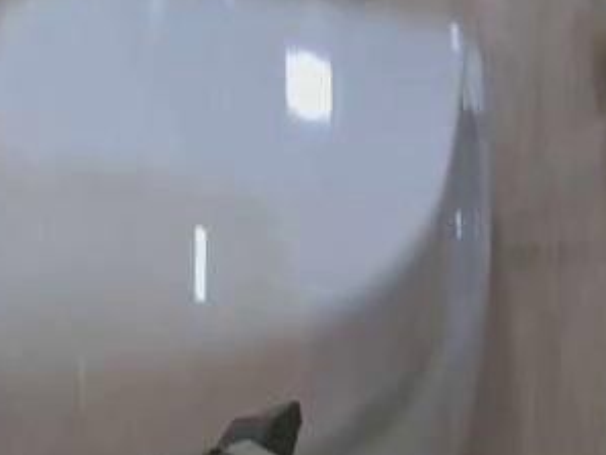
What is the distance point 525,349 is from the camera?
802mm

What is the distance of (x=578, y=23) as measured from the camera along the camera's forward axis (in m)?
0.785

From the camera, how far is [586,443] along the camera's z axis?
790 millimetres

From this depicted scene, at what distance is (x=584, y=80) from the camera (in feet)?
2.578

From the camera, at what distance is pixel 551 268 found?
78.7 cm

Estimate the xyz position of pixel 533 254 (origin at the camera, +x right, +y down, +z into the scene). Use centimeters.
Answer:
(29.2, 2.5, 79.8)

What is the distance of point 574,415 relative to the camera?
785 mm

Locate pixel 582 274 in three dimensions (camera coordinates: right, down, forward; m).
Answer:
(0.349, 0.045, 0.776)

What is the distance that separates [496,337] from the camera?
0.804 metres

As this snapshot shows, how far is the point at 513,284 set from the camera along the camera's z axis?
0.810 meters

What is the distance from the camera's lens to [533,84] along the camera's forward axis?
2.645ft

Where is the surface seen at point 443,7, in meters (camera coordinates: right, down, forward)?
(0.182, -0.213, 0.830)
